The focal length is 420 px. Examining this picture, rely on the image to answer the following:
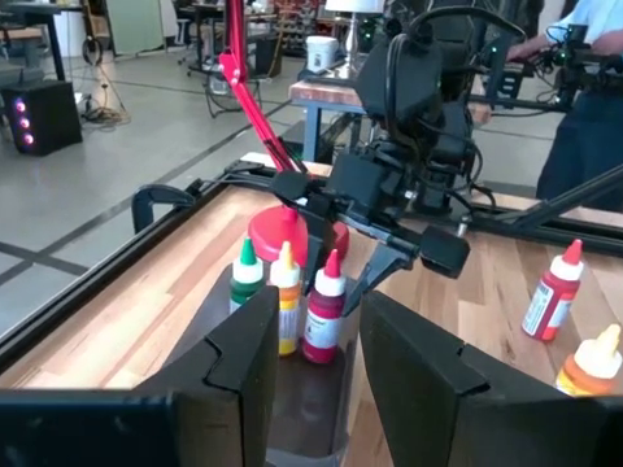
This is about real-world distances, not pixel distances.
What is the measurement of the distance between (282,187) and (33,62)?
4.06 meters

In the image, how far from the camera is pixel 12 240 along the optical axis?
7.173 ft

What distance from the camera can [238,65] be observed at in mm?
608

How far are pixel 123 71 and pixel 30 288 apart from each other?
476.7cm

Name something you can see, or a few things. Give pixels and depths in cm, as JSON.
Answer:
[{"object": "red-capped bottle", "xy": [325, 311], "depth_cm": 38.5}]

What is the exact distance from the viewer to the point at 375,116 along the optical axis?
33.6 cm

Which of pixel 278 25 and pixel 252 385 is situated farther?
pixel 278 25

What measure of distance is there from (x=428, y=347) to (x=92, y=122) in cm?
474.3

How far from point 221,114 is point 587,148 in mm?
3834

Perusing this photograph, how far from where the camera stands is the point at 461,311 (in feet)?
1.68

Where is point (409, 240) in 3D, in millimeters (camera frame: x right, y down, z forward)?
(82, 6, 361)

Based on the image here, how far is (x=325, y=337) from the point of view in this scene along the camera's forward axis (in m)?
0.40

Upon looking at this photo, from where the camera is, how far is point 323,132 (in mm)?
2132

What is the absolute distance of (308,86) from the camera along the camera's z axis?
1833mm

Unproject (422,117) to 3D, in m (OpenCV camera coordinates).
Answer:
(0.088, -0.092, 0.338)

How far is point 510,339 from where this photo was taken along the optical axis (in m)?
0.48

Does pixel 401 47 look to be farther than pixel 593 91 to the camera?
No

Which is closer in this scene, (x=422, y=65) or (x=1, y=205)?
(x=422, y=65)
